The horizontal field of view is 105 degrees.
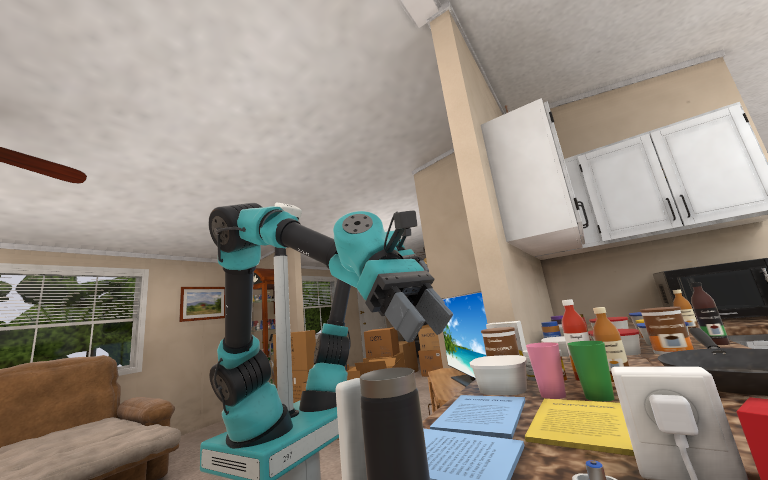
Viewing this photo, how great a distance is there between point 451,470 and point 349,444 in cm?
16.4

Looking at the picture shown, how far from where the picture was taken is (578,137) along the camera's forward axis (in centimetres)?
236.2

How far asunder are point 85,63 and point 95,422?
2869 millimetres

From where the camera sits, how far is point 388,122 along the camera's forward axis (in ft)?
8.084

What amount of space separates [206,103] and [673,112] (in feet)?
10.298

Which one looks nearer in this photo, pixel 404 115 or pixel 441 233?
pixel 404 115

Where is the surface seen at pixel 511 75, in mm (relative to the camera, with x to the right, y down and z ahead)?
(935, -1206, 2180)

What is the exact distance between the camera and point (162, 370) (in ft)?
11.653

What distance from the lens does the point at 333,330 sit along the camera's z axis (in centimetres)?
124.7

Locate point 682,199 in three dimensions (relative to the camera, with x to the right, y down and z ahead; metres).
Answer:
(1.721, -0.233, 1.714)

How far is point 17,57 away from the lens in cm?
142.6

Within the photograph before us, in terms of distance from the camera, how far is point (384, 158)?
9.653ft

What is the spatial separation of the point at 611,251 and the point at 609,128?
0.936 meters

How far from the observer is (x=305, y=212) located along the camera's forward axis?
3.638 m

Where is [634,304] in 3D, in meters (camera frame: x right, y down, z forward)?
(1.719, 0.443, 2.040)

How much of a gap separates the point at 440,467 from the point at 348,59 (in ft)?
6.694

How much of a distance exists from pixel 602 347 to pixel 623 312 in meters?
1.831

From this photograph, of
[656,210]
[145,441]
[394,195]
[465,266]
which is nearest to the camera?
[656,210]

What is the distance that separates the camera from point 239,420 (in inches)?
32.36

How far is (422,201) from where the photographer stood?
3188 millimetres

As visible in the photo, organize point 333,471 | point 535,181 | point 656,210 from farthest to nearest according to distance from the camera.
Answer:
1. point 333,471
2. point 656,210
3. point 535,181

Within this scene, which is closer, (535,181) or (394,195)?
(535,181)
